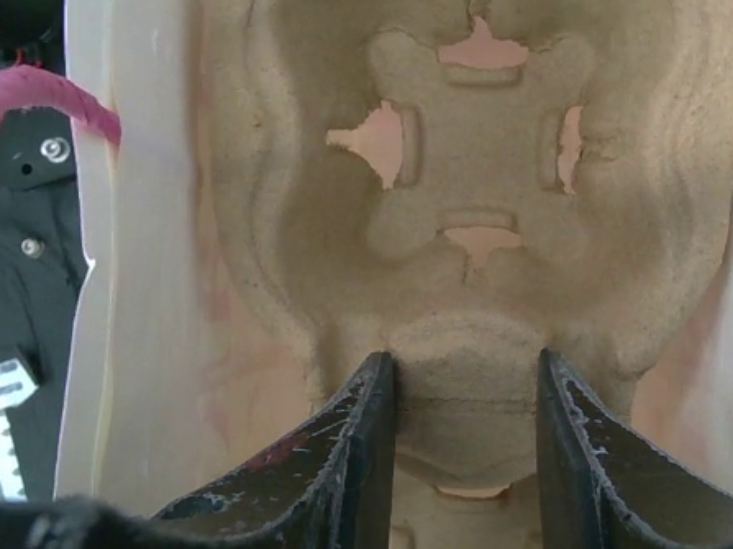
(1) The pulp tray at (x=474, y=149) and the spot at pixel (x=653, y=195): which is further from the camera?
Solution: The pulp tray at (x=474, y=149) lies farther out.
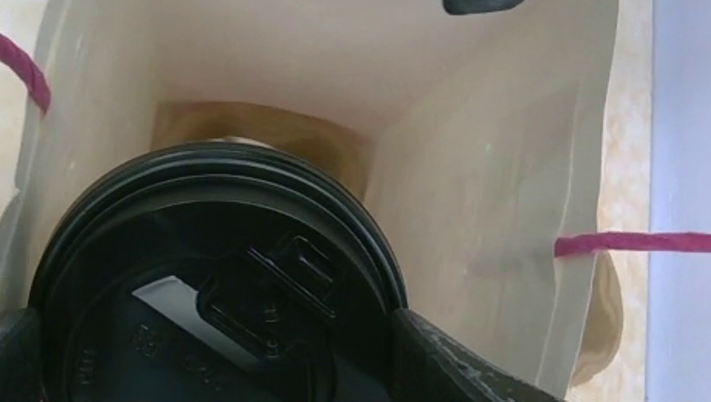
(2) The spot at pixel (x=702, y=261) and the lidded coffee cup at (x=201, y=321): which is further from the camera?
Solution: The spot at pixel (x=702, y=261) lies farther out.
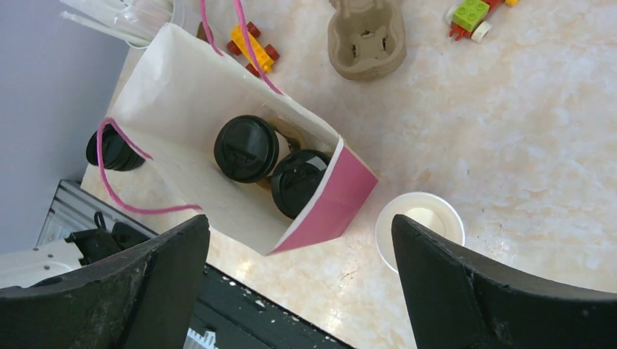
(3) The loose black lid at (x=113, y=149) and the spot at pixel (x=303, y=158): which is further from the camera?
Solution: The loose black lid at (x=113, y=149) lies farther out.
